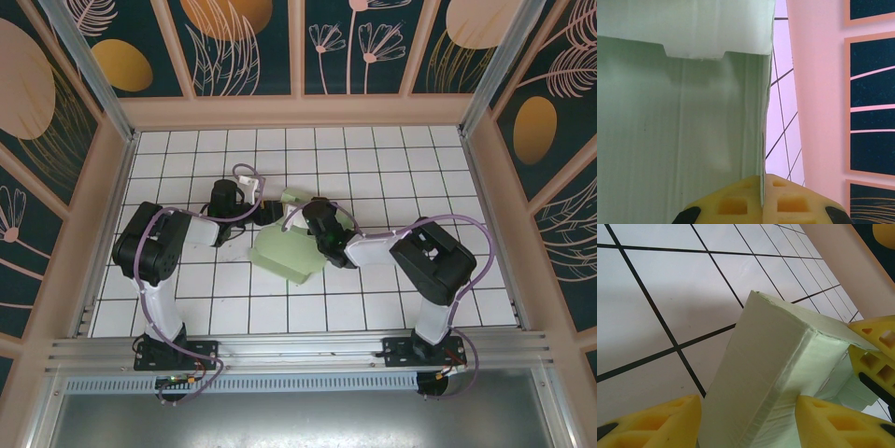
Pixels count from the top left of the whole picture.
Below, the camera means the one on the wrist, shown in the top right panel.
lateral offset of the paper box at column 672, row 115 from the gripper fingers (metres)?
left by 0.044 m

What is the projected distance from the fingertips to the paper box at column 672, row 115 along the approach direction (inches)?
~0.8 in

